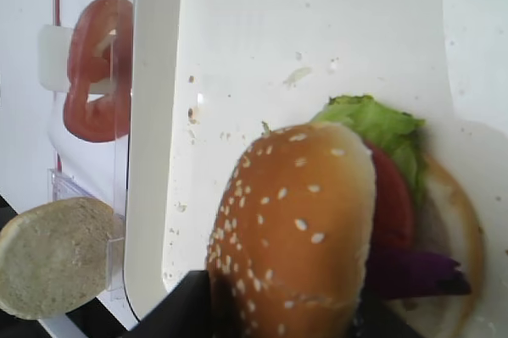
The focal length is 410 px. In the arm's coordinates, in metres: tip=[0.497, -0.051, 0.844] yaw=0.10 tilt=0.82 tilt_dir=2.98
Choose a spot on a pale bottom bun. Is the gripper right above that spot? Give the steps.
Pale bottom bun: at (454, 245)
Where the gripper would land: (273, 304)
Gap right in the image ≈ 0.027 m
Gap up in the image ≈ 0.012 m
Image right, in the arm's axes = (cos(yaw), sin(yaw)) = (cos(0.10), sin(0.10)) = (0.995, 0.100)
Image up, in the arm's axes = (-sin(yaw), cos(yaw)) = (-0.100, 0.995)
Move = gap right × image right + gap up × image up = 0.027 × (0.995, 0.100) + 0.012 × (-0.100, 0.995) = (0.026, 0.015) m
Target = tip + move = (0.497, -0.051) + (0.026, 0.015) = (0.523, -0.036) m
Length of the move = √(0.026² + 0.015²) = 0.030 m
Lined up (within 0.02 m)? 0.030 ≥ 0.02, so no
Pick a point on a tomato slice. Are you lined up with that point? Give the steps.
Tomato slice: at (391, 207)
Where the gripper would land: (273, 304)
Gap right in the image ≈ 0.014 m
Gap up in the image ≈ 0.025 m
Image right, in the arm's axes = (cos(yaw), sin(yaw)) = (cos(0.10), sin(0.10)) = (0.995, 0.100)
Image up, in the arm's axes = (-sin(yaw), cos(yaw)) = (-0.100, 0.995)
Move = gap right × image right + gap up × image up = 0.014 × (0.995, 0.100) + 0.025 × (-0.100, 0.995) = (0.011, 0.026) m
Target = tip + move = (0.497, -0.051) + (0.011, 0.026) = (0.508, -0.025) m
Length of the move = √(0.011² + 0.026²) = 0.028 m
Lined up (within 0.02 m)? 0.028 ≥ 0.02, so no
